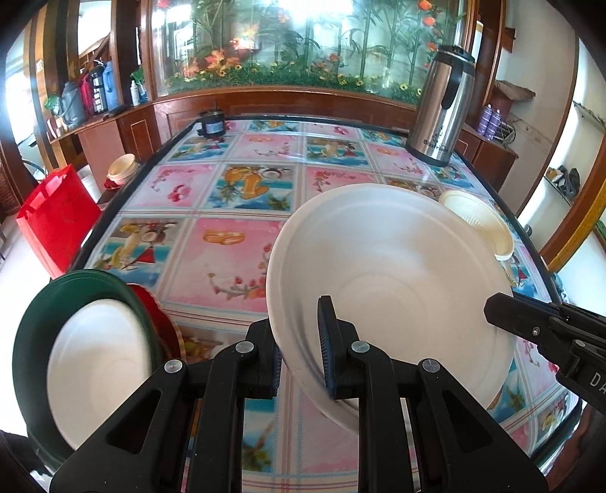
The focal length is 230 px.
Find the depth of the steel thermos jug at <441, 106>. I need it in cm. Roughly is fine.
36 centimetres
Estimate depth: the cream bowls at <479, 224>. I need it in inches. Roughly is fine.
12 inches
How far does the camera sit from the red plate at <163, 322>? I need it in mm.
150 millimetres
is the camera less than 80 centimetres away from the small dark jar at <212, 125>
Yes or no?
yes
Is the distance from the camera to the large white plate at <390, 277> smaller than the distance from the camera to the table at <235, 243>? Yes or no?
yes
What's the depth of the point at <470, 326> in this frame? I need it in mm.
116 millimetres
